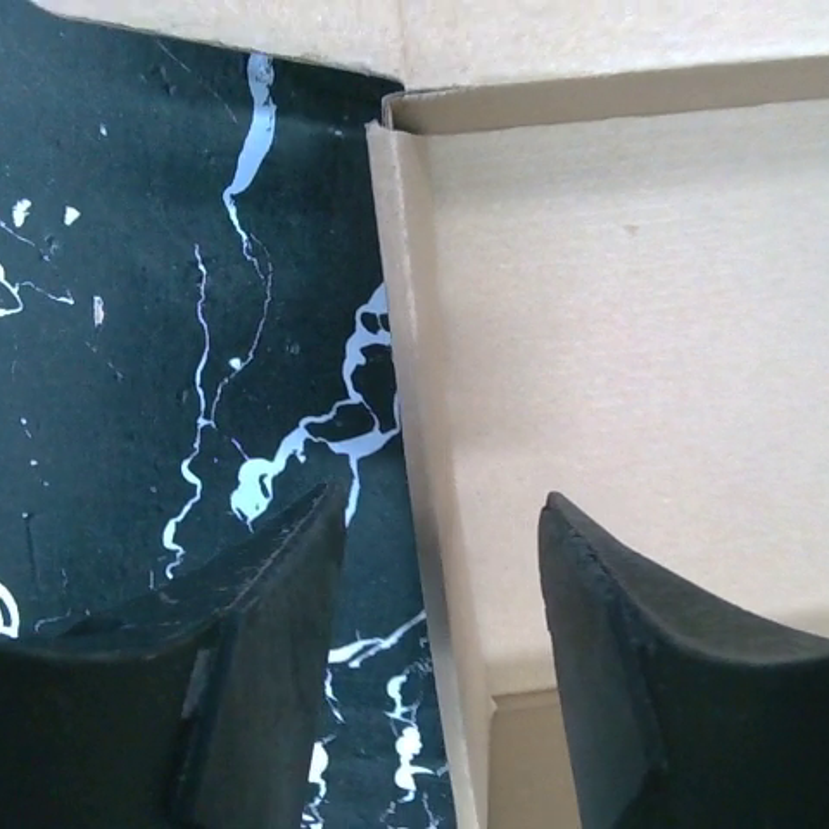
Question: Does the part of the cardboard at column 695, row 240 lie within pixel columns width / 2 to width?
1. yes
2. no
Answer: 1. yes

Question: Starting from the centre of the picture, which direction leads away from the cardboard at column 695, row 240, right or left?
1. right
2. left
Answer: 2. left

